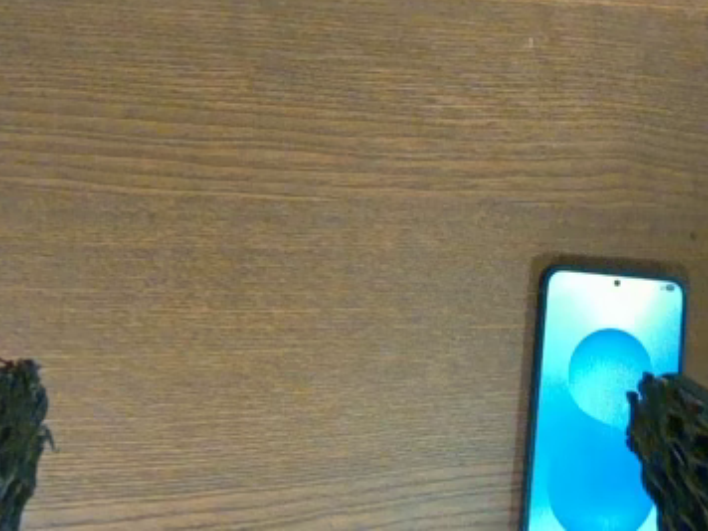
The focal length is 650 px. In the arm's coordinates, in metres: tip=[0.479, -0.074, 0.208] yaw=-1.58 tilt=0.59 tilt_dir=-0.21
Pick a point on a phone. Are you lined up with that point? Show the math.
Phone: at (611, 301)
Going straight down, the gripper lands at: (286, 297)
Gap right in the picture: about 0.162 m
Gap up in the picture: about -0.002 m
Picture right, in the arm's axes = (cos(yaw), sin(yaw)) = (cos(-1.58), sin(-1.58)) = (-0.009, -1.000)
Picture up, in the arm's axes = (-sin(yaw), cos(yaw)) = (1.000, -0.009)
Move = gap right * picture right + gap up * picture up = 0.162 * (-0.009, -1.000) + (-0.002) * (1.000, -0.009) = (-0.003, -0.162) m
Goal = tip + move = (0.479, -0.074) + (-0.003, -0.162) = (0.476, -0.236) m
Length of the move = sqrt((-0.003)^2 + (-0.162)^2) = 0.162 m
Lined up (within 0.02 m)? 0.162 >= 0.02, so no
